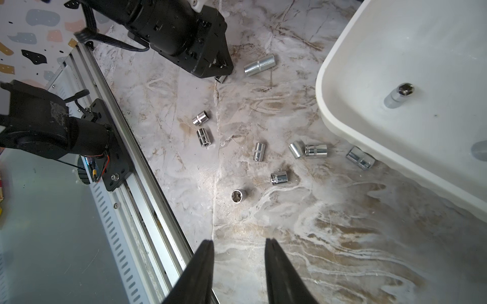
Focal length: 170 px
Forward gap along the approach axis between gripper tips and the socket near (397,94)? (Unit: inches)
-> 5 inches
With respect to the gripper, is the socket near (397,94) located on the left or on the right?
[A] right
[B] left
-> A
lateral delta fingertips to the aluminium rail near (137,151)
[A] left: 8 inches
[B] right: 8 inches
-> A
Along the approach direction, how far must the gripper still advance to reach the aluminium rail near (137,151)?
[A] 14 inches
[B] 20 inches
[C] 9 inches
[D] 29 inches
-> C
